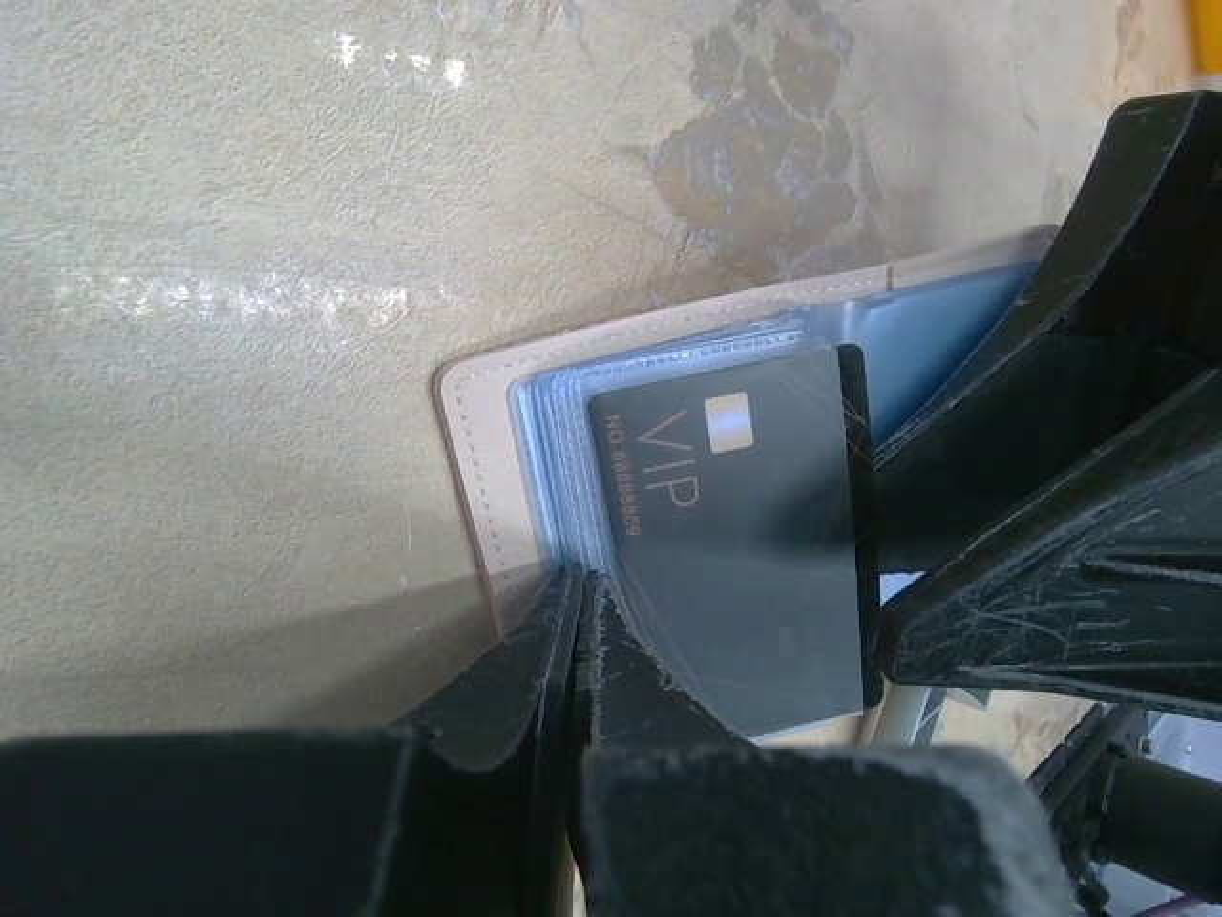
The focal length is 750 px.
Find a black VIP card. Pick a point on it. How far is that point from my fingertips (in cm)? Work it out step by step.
Where the fingertips would meet: at (581, 588), depth ~ 14.8 cm
Black VIP card: at (736, 472), depth ~ 15.1 cm
Forward = object depth - fingertip depth = 15.1 - 14.8 = 0.3 cm
Right of the fingertips ~ 3.1 cm
Down from the fingertips ~ -2.3 cm
Straight-line distance = sqrt(forward**2 + right**2 + down**2) = sqrt(0.3**2 + 3.1**2 + (-2.3)**2) = 3.9 cm
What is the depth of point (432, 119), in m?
0.124
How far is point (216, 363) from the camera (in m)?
0.106
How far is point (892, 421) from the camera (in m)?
0.167
